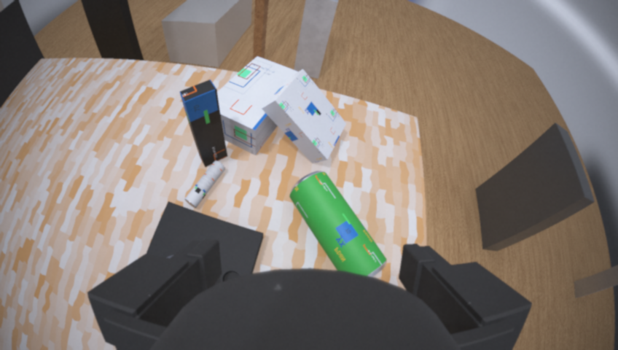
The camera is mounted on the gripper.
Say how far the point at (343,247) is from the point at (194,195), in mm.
183
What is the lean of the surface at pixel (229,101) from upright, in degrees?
90
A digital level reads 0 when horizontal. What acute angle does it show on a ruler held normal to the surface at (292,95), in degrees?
53
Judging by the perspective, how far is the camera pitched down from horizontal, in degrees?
59
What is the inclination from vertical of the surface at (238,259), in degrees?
90
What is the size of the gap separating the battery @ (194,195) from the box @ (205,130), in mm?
5
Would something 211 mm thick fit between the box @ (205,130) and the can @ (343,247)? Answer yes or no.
no
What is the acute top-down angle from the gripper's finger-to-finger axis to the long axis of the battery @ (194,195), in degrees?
65
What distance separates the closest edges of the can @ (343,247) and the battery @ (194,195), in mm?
93
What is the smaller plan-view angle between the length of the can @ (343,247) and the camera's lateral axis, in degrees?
57
